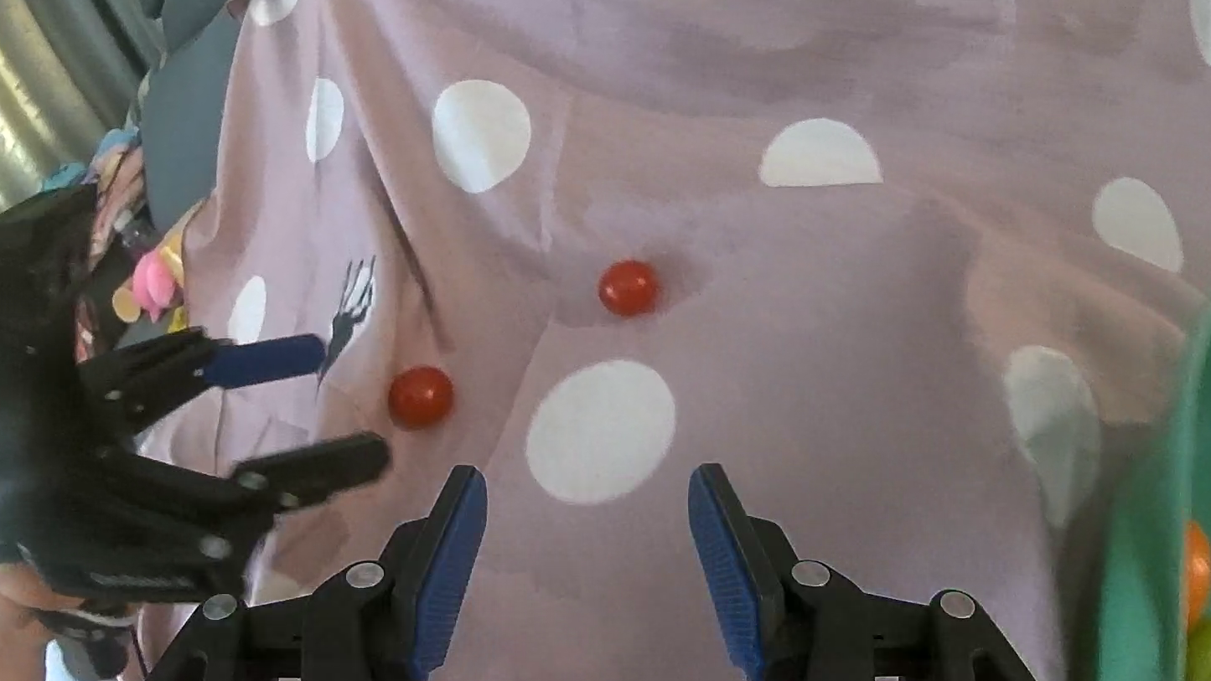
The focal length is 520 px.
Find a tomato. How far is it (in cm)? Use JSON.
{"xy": [424, 390], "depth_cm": 24.8}
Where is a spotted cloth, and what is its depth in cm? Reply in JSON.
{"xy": [871, 54], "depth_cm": 21.0}
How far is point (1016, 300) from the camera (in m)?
0.14
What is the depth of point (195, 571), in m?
0.10
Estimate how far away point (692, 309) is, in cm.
24.2
